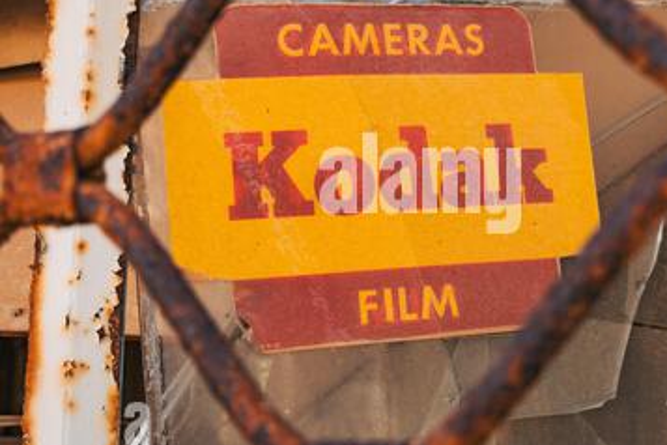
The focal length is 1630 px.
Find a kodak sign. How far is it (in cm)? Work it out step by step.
Position in the image: (376, 171)
Edge pixels: (167, 171), (593, 174)
Apparent size = √((593 − 167)² + (174 − 171)²) = 426 px
Actual size ≈ 25.7 cm
Depth = focal length × actual size / apparent size = 1630 × 25.7 / 426 = 98.3 cm
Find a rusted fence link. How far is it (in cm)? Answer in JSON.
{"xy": [567, 305], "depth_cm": 56.0}
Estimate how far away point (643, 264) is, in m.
1.052
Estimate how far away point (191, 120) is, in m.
0.966
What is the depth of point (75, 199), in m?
0.607
